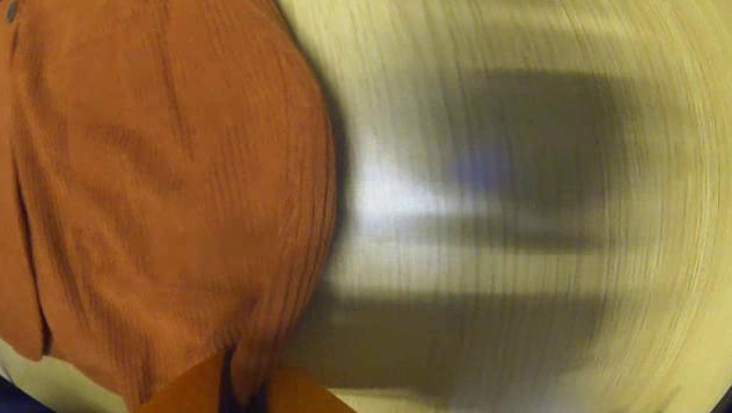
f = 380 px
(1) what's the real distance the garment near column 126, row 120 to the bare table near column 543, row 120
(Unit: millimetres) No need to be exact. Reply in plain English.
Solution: About 162 mm apart.
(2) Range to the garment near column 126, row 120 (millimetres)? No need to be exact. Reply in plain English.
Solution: The garment near column 126, row 120 sits about 126 mm away.
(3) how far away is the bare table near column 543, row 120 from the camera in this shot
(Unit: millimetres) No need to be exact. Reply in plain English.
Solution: Its depth is about 118 mm.
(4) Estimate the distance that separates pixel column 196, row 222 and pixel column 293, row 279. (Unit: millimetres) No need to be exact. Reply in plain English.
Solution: Looks like 45 mm.
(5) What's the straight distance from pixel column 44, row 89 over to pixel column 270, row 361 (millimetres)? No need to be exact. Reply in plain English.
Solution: 185 mm
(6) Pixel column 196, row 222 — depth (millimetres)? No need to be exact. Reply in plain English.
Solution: It's roughly 129 mm from the lens.
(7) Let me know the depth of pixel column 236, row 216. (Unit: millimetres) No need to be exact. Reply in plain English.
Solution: Maybe 127 mm.
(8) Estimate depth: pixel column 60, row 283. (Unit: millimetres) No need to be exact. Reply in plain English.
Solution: It's about 138 mm away.
